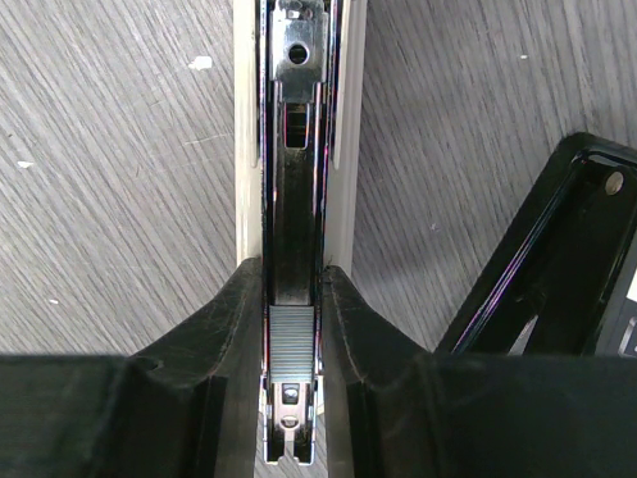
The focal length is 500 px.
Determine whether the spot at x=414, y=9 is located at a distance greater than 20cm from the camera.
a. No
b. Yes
a
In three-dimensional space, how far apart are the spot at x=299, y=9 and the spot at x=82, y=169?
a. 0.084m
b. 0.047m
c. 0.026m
a
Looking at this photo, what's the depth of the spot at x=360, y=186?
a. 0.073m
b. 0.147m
b
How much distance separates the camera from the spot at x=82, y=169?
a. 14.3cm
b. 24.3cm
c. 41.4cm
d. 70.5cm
a
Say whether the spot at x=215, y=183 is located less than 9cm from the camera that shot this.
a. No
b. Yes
a
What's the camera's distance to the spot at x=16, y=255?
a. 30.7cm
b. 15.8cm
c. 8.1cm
b
